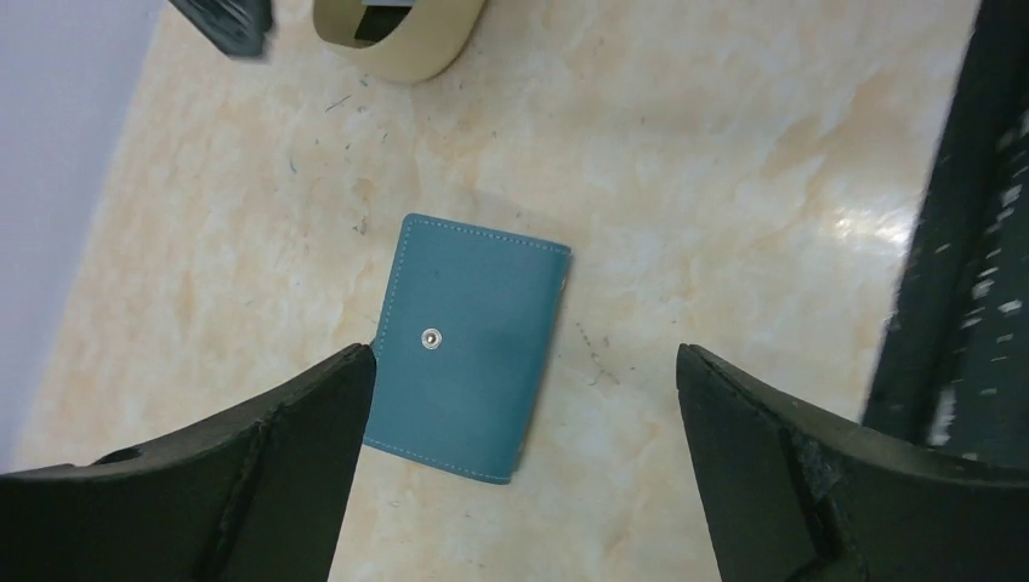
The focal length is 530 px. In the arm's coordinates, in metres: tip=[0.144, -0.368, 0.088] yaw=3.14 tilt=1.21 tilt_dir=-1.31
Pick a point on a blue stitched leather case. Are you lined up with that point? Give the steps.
Blue stitched leather case: pixel (477, 278)
Going straight down, the gripper lands at: (633, 379)
Gap right in the picture: about -0.055 m
Gap up in the picture: about 0.044 m
Picture right, in the arm's axes = (cos(yaw), sin(yaw)) = (cos(3.14), sin(3.14)) = (-1.000, 0.002)
Picture up, in the arm's axes = (-sin(yaw), cos(yaw)) = (-0.002, -1.000)
Move = gap right * picture right + gap up * picture up = -0.055 * (-1.000, 0.002) + 0.044 * (-0.002, -1.000) = (0.055, -0.044) m
Target = tip + move = (0.144, -0.368) + (0.055, -0.044) = (0.199, -0.412) m
Length of the move = sqrt(0.055^2 + (-0.044)^2) = 0.070 m
Lined up (within 0.02 m)? 0.070 >= 0.02, so no
